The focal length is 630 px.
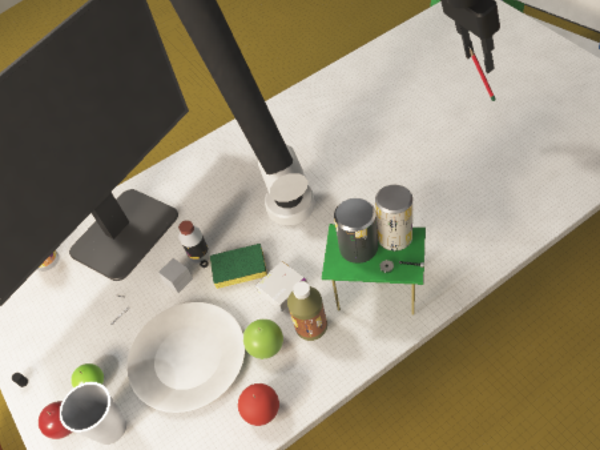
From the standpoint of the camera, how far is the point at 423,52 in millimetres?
1711

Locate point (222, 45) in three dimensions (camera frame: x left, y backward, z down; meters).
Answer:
(0.125, -1.048, -0.291)

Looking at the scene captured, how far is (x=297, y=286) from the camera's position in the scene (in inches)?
45.29

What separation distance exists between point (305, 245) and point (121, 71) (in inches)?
20.30

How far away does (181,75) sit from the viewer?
2858 mm

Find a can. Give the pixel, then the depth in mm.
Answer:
(357, 229), 1082 mm

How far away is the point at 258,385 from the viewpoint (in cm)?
113.8

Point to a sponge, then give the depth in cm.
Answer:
(238, 265), 134.6 cm

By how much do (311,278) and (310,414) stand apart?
0.295m

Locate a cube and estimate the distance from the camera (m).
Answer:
(176, 274), 1.332 m

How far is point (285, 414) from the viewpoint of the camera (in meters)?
1.162

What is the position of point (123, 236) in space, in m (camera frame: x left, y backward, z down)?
(0.402, -1.460, 0.027)

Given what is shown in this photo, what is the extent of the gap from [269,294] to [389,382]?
0.742 m

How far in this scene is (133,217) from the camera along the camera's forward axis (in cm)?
148.9

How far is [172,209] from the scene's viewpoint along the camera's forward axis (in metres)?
1.487

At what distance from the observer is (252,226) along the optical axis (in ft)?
4.713
